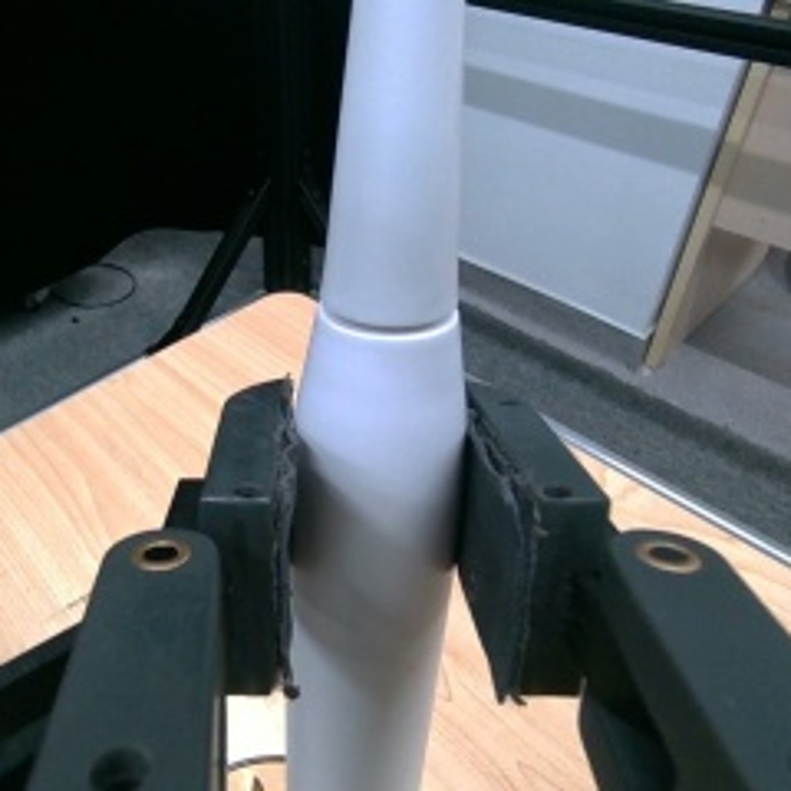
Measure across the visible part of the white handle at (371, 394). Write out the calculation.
Actual span ≈ 2.1 cm
Endpoints: (298, 392), (462, 398)
Span in pixels = sqrt((462 - 298)^2 + (398 - 392)^2) = 164 px
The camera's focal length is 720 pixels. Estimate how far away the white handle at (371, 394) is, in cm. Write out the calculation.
Distance from the camera = focal length * actual span / span in pixels = 720 * 2.1 / 164 = 9.2 cm
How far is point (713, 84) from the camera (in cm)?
111.2
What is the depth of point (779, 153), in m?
1.112
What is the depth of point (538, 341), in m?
1.511
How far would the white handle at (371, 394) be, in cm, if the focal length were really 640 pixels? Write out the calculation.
Distance from the camera = focal length * actual span / span in pixels = 640 * 2.1 / 164 = 8.2 cm
